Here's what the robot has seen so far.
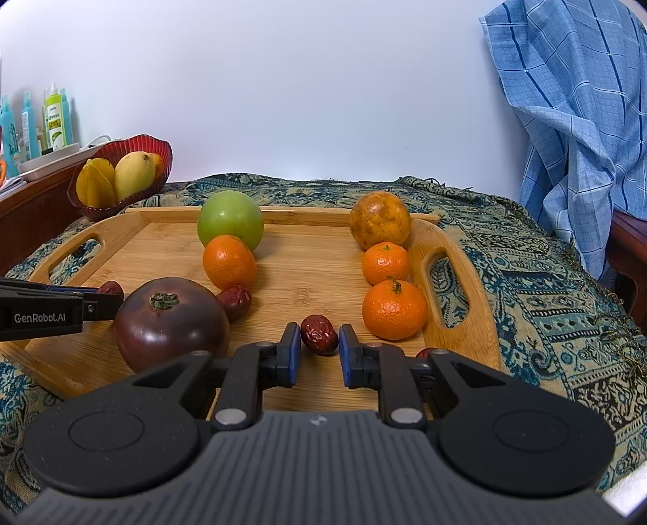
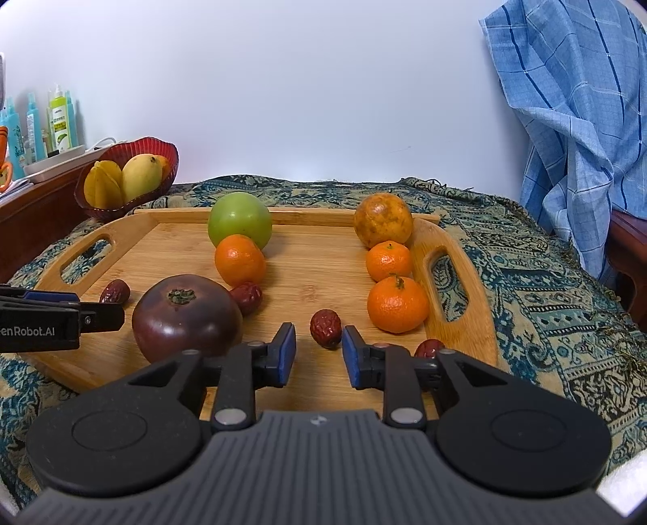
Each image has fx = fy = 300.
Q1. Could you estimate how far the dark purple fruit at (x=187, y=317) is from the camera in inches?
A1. Approx. 5.7 inches

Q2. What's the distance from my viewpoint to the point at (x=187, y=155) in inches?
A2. Approx. 25.9 inches

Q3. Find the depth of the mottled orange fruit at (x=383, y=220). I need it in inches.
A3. Approx. 10.0 inches

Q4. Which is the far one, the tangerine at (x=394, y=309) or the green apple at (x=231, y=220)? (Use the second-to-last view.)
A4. The green apple

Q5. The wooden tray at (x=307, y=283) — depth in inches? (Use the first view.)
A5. Approx. 9.2 inches

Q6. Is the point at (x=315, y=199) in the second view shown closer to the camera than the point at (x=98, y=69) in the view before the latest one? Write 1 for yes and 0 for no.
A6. 1

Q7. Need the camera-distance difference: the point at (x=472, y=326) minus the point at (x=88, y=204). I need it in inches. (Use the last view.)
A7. Approx. -10.2 inches

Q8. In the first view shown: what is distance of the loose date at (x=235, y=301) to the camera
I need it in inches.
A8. Approx. 7.5 inches

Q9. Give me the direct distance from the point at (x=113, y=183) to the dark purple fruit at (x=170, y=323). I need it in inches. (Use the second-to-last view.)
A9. Approx. 16.4 inches

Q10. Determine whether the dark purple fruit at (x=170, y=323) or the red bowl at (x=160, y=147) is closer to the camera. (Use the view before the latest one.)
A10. The dark purple fruit

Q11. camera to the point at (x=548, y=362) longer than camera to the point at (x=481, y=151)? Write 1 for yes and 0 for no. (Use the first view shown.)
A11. 0

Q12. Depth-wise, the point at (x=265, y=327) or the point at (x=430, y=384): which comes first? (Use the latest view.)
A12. The point at (x=430, y=384)

